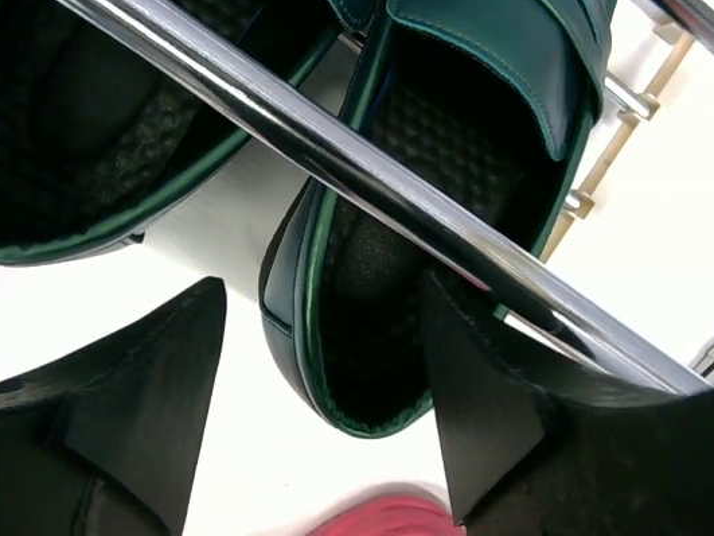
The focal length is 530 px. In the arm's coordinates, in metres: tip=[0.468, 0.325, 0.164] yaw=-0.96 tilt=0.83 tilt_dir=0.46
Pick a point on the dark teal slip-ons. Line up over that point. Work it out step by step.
Dark teal slip-ons: at (109, 92)
Spot straight below the gripper: (321, 285)
Offset right in the image: about -0.065 m
Offset up in the image: about 0.059 m
Image right, in the arm's axes = (cos(yaw), sin(yaw)) = (cos(-0.96), sin(-0.96)) = (0.574, -0.819)
Image up, in the arm's axes = (-sin(yaw), cos(yaw)) = (0.819, 0.574)
Move = offset right * image right + offset up * image up = -0.065 * (0.574, -0.819) + 0.059 * (0.819, 0.574) = (0.011, 0.087) m
New position = tip + move = (0.468, 0.325) + (0.011, 0.087) = (0.479, 0.412) m
Distance to move = sqrt(0.011^2 + 0.087^2) = 0.088 m
Lined up before the move (within 0.02 m)? 0.088 >= 0.02, so no
